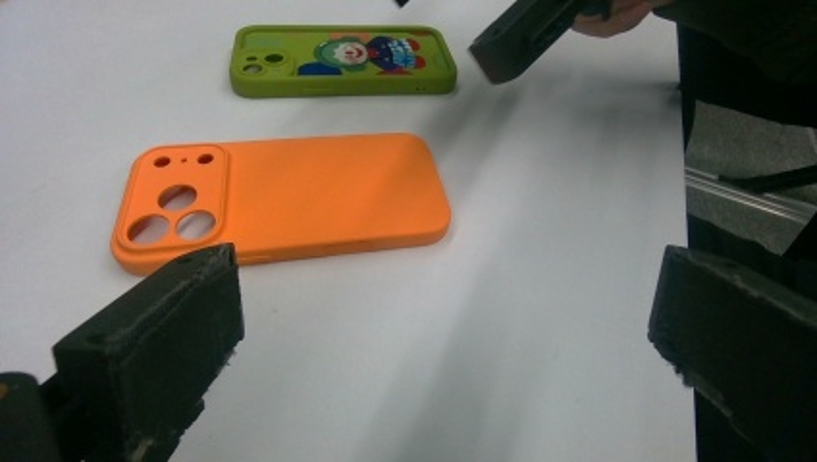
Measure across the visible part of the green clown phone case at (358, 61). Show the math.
Actual size ≈ 14.7 cm
Edges: (232, 61), (453, 61)
Size in pixels = 453 − 232 = 221 px
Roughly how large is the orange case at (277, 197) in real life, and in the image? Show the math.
Actual size ≈ 14.8 cm
Edges: (120, 213), (440, 181)
Size in pixels = √((440 − 120)² + (213 − 181)²) = 322 px
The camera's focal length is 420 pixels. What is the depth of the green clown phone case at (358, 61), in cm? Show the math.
Depth = focal length × actual size / size in pixels = 420 × 14.7 / 221 = 27.9 cm
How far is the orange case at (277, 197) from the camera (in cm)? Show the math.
Depth = focal length × actual size / size in pixels = 420 × 14.8 / 322 = 19.3 cm
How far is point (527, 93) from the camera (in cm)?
29.6
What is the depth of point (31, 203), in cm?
19.5
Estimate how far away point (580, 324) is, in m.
0.182
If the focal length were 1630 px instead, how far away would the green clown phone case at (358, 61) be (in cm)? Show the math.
Depth = focal length × actual size / size in pixels = 1630 × 14.7 / 221 = 108.4 cm
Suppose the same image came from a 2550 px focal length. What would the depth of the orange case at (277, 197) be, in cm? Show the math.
Depth = focal length × actual size / size in pixels = 2550 × 14.8 / 322 = 117.2 cm
